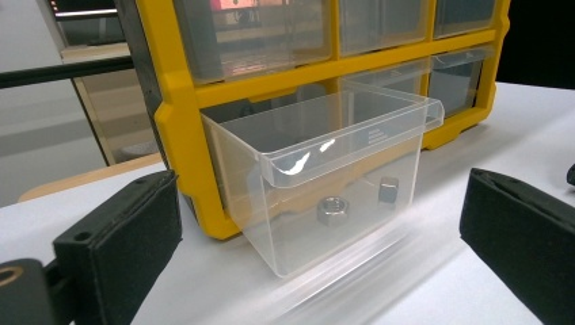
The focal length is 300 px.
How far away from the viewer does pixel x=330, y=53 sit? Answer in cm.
Pixel x=330, y=53 sits about 23.4 cm away.

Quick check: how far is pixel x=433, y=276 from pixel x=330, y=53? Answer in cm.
Just about 17.7 cm.

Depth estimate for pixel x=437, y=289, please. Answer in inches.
It's roughly 7.0 in from the lens.

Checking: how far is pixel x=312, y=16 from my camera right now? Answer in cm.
Around 21.8 cm.

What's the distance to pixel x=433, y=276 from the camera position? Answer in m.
0.187 m from the camera.

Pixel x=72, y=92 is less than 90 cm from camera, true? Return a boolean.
False

